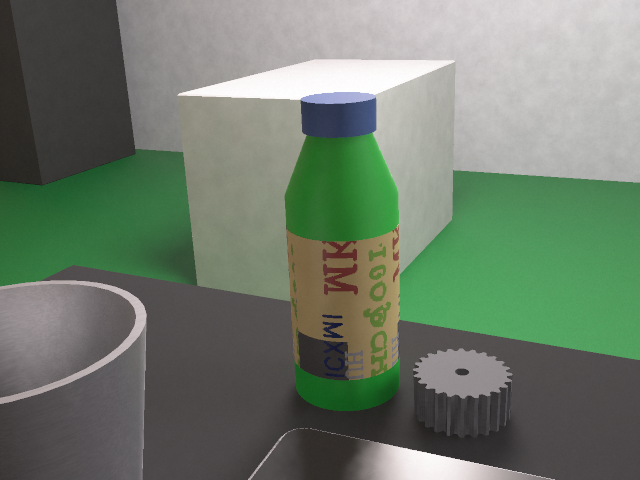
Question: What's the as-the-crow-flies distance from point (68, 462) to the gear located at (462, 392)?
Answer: 15.6 cm

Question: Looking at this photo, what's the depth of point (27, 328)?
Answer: 24.1 cm

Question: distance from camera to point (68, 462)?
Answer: 18.7 cm

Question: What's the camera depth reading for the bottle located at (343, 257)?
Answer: 28.5 cm

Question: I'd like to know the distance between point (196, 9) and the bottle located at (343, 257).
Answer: 334.3 cm

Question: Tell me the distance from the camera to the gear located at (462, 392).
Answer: 28.5 cm

